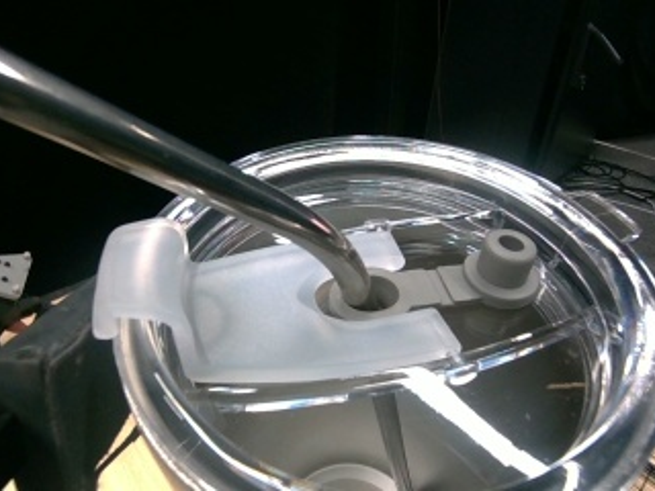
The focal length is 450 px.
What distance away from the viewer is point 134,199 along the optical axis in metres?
1.188

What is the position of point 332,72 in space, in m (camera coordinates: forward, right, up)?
(1.578, 0.018, 0.616)

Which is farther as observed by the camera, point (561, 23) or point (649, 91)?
point (649, 91)

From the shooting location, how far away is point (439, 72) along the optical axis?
5.201ft

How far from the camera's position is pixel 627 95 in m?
1.758

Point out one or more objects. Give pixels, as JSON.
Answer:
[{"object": "straw", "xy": [152, 144]}]

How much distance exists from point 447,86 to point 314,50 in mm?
498

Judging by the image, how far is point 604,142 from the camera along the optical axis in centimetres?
195.7

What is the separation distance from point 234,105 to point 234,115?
3.1cm

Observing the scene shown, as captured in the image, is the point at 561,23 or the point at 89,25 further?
the point at 561,23

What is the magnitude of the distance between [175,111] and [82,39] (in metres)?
0.280

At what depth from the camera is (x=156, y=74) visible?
3.763ft

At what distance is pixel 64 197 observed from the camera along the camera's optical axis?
1.057 m

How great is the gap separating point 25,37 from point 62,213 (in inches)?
15.20

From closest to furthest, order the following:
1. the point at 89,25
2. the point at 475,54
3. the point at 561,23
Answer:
the point at 89,25
the point at 561,23
the point at 475,54

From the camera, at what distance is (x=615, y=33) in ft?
4.968

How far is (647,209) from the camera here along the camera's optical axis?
169.9cm

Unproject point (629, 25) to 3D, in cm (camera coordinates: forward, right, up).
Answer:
(159.0, 109.5, 79.9)
